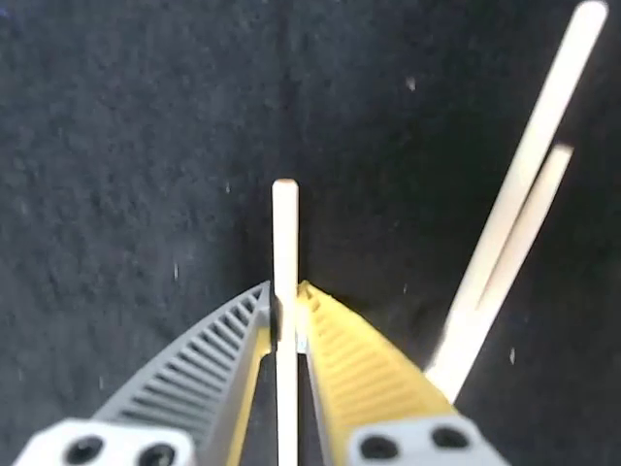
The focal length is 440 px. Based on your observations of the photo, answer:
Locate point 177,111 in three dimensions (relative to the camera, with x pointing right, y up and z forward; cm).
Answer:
(-2.5, 2.3, 8.9)

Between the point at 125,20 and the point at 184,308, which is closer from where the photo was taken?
the point at 125,20

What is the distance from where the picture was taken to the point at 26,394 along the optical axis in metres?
0.124

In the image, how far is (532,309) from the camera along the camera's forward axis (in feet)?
0.371

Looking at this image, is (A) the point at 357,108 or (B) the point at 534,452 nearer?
(A) the point at 357,108

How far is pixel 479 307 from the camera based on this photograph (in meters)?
0.114

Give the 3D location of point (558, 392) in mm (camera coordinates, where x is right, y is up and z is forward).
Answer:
(71, -45, 122)

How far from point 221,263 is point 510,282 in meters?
0.071

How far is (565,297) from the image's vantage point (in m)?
0.112

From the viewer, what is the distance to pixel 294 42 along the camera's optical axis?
0.084 metres

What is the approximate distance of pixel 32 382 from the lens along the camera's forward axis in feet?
0.398

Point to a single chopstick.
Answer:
(284,223)

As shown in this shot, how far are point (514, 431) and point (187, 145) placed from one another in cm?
11.9

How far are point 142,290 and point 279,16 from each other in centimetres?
7.0

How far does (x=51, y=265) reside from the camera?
0.105 m

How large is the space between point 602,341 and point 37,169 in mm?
141

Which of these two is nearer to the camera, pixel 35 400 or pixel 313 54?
pixel 313 54

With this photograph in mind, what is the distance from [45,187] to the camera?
0.316 ft
